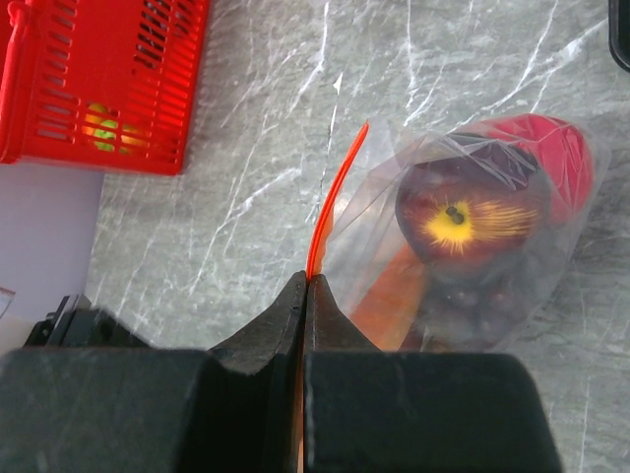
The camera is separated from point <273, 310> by 10.4cm.
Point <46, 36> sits 40.1cm from the camera.
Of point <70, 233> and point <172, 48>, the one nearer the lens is point <172, 48>.
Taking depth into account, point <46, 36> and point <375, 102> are 35.3cm apart.
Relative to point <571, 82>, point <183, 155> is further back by 27.6cm.
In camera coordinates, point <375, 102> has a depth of 42.5cm.
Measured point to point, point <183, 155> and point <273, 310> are 55.4cm apart.
